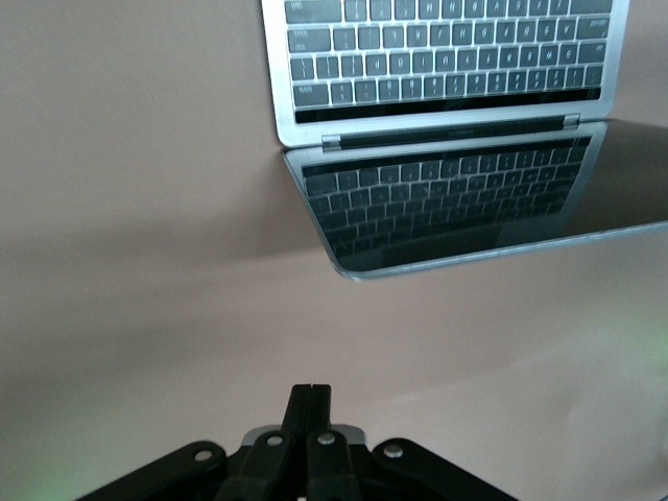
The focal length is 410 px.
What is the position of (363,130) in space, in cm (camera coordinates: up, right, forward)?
(9.9, 2.1, 32.1)

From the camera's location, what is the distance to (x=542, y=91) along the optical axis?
0.34m

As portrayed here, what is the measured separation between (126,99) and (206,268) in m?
0.14

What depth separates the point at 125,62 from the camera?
0.903ft

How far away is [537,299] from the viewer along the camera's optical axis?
426mm

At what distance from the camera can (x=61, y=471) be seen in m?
0.37

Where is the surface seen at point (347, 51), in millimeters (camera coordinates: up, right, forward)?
(151, 7, 300)

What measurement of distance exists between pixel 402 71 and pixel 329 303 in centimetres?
20.4

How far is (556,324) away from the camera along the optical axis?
44.5 centimetres

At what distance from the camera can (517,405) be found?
473mm

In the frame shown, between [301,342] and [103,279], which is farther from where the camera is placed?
[301,342]

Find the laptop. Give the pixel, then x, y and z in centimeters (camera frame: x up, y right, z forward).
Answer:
(437,73), at (14.4, 8.0, 32.0)

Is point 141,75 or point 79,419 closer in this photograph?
point 141,75

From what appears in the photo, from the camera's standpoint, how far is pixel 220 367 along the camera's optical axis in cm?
37.0

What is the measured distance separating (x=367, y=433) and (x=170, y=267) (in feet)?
0.89

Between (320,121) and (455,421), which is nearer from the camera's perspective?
(320,121)

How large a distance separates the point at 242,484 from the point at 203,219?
0.26m

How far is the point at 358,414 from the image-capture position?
42.4 cm
